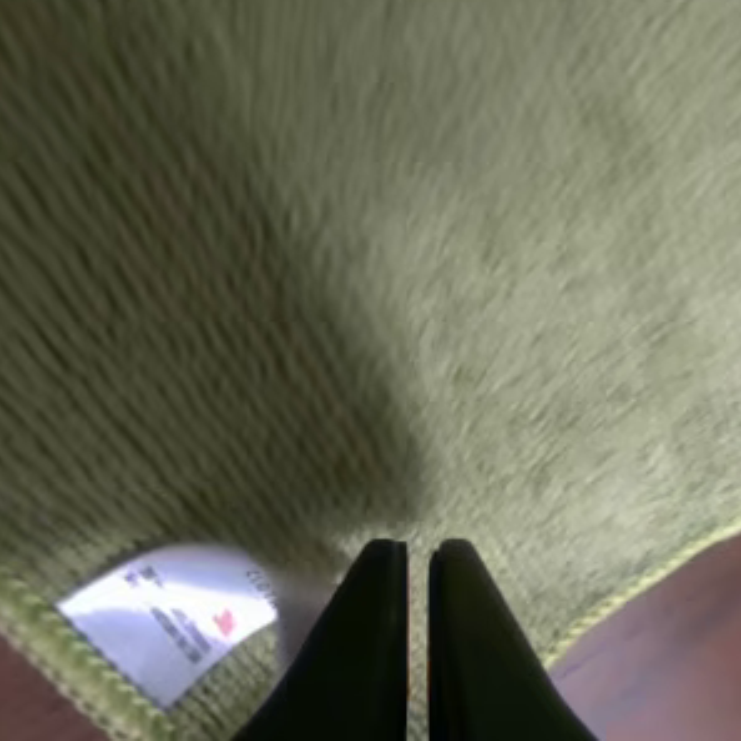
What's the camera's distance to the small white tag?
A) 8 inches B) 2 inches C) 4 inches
C
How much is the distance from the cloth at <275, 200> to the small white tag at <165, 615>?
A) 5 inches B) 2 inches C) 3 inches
B
